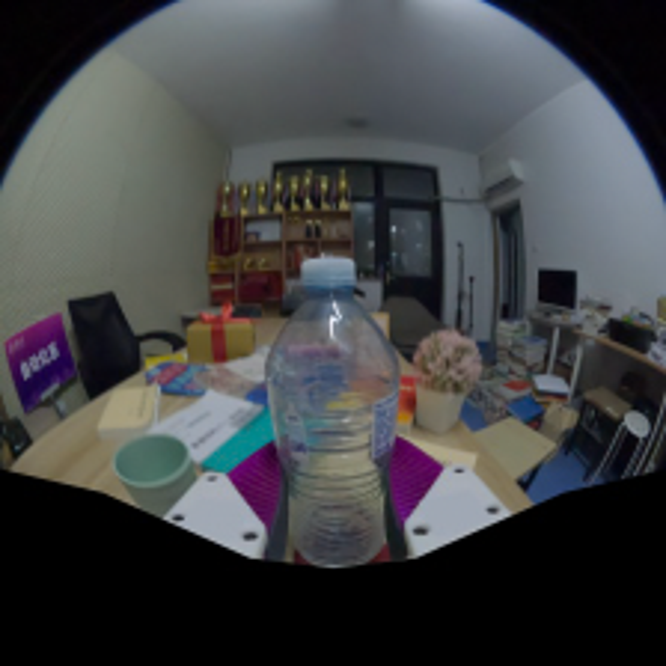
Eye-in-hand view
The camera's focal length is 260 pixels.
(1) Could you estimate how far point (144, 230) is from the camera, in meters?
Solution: Approx. 1.66 metres.
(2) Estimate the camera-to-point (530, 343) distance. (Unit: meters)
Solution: Approx. 1.57 metres.
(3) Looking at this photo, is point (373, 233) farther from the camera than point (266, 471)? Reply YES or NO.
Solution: YES.
